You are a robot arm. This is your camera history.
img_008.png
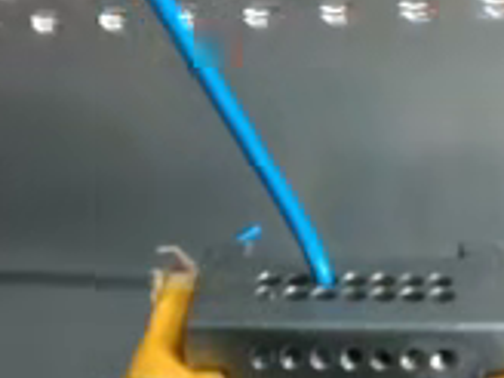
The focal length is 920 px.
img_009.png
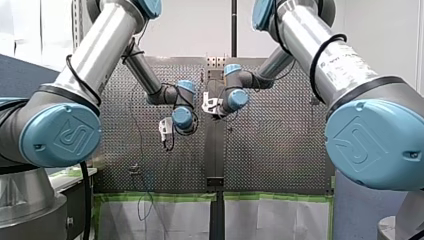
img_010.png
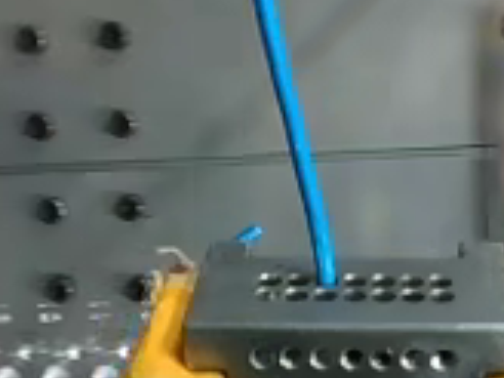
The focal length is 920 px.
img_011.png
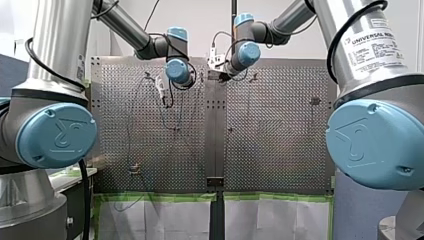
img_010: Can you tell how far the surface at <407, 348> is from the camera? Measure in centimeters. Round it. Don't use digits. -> Eleven centimetres.
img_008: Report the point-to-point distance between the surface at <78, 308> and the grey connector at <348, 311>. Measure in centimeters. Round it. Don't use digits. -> Sixteen centimetres.
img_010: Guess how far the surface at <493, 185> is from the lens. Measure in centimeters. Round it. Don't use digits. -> Thirty-one centimetres.
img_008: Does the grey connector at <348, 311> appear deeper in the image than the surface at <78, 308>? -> No.
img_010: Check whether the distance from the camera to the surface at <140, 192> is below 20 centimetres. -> No.
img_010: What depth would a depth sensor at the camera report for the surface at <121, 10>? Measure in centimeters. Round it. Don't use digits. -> Thirty-four centimetres.
